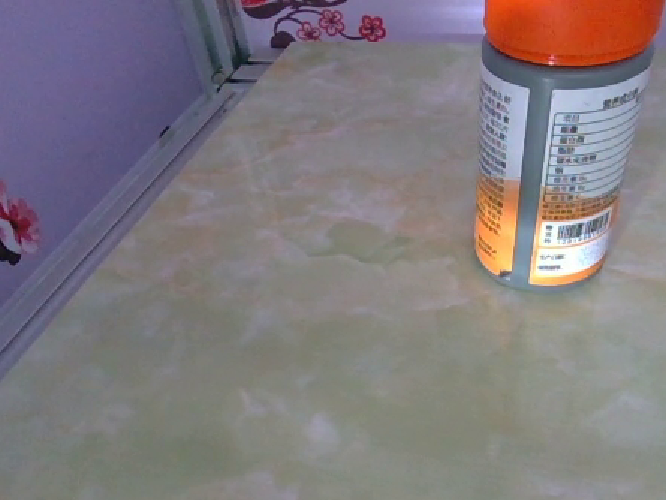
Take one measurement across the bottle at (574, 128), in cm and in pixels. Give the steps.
True size ~ 4.8 cm
Edges: (481, 122), (634, 132)
Size in the image = sqrt((634 - 481)**2 + (132 - 122)**2) = 153 px
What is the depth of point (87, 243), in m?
0.292
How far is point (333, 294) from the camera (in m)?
0.242
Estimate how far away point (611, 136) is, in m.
0.182
